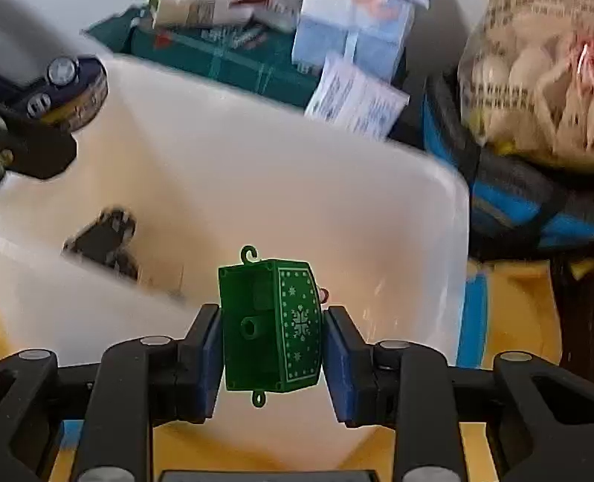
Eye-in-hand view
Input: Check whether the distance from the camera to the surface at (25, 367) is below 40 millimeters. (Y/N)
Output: N
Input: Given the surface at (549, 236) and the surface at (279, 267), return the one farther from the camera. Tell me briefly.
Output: Farther: the surface at (549, 236)
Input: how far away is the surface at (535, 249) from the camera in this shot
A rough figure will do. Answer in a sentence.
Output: It's roughly 458 millimeters from the lens.
